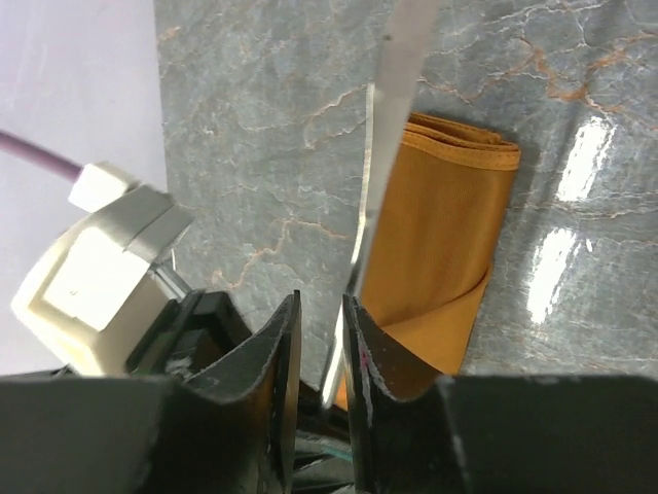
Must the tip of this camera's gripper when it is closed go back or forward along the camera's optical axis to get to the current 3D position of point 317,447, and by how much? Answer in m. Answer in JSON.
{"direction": "forward", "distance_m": 0.035}

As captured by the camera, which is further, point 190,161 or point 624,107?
point 190,161

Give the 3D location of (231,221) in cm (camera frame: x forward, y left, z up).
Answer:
(43.3, 10.2, 2.8)

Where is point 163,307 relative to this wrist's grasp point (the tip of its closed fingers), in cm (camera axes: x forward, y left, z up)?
(3.0, 7.1, -0.6)

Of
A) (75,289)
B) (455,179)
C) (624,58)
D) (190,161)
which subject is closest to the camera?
(75,289)

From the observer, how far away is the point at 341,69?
26.9 cm

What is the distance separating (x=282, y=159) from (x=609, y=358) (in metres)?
0.263

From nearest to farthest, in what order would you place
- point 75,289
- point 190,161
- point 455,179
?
point 75,289 < point 455,179 < point 190,161

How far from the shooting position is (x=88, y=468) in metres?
0.030

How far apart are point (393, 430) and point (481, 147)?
163mm

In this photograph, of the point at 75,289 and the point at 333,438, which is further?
the point at 333,438

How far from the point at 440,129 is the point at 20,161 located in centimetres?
51.9

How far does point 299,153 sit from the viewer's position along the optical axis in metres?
0.322

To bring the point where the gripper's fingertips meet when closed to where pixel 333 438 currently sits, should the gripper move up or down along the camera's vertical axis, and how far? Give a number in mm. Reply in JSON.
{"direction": "down", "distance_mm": 67}

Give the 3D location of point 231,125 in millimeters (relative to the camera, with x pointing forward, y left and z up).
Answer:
(392, 93, 120)

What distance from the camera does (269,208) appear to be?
371 millimetres

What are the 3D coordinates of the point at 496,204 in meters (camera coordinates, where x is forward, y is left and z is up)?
(0.190, -0.080, 0.021)

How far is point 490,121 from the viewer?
20.2 cm

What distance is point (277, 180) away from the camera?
0.353 metres

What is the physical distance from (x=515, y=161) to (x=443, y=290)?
7.9cm

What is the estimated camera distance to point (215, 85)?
400mm

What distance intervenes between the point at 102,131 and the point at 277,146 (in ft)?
1.069

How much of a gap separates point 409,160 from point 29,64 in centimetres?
48.9

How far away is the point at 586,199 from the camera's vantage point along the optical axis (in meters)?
0.177

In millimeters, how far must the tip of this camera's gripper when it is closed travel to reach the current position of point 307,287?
204

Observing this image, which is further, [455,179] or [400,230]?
[400,230]

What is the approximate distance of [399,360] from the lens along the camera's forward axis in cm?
8.7
